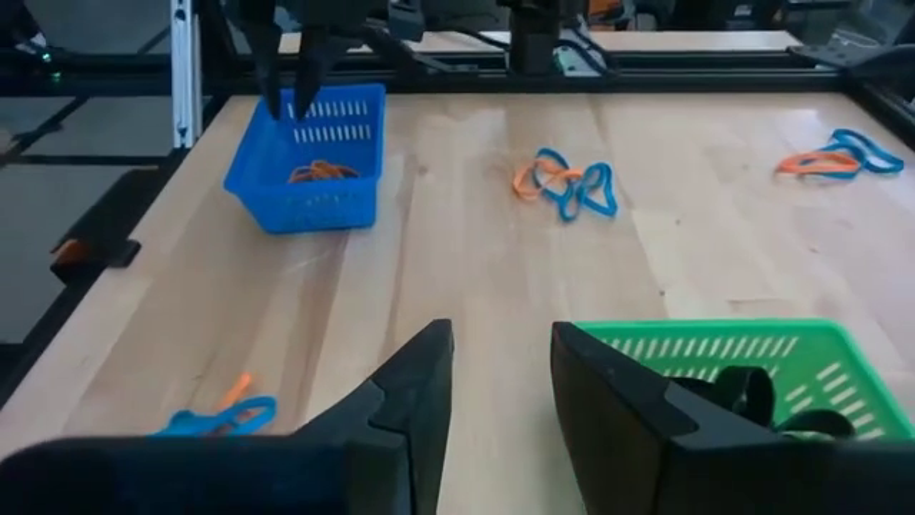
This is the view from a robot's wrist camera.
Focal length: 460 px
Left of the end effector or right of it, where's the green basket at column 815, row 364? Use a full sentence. With the gripper as reference, the green basket at column 815, row 364 sits to the right.
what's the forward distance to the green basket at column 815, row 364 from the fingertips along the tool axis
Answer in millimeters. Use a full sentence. The remaining forward travel before the fingers are even with the green basket at column 815, row 364 is 116 mm.
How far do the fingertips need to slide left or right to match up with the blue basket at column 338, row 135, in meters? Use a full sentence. The lateral offset of the blue basket at column 338, row 135 from the gripper fingertips is 0.133 m to the left.
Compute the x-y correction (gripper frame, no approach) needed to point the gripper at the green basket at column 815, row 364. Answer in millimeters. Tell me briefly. It's 180 mm to the right and 83 mm down.
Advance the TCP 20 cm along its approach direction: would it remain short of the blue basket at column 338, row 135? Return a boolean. true
